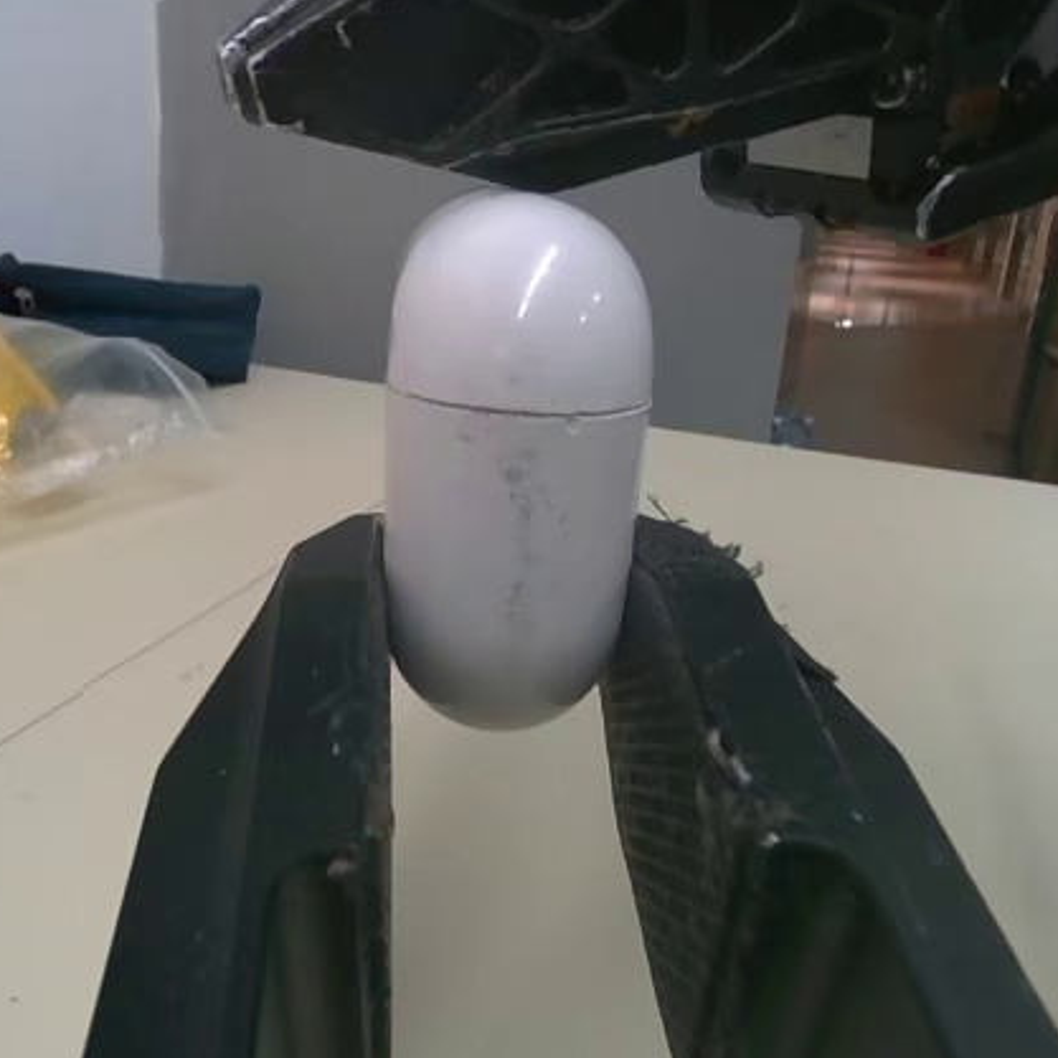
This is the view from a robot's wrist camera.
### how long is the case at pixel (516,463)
4.3 centimeters

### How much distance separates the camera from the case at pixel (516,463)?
7.5 centimeters

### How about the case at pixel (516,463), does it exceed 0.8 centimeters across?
yes

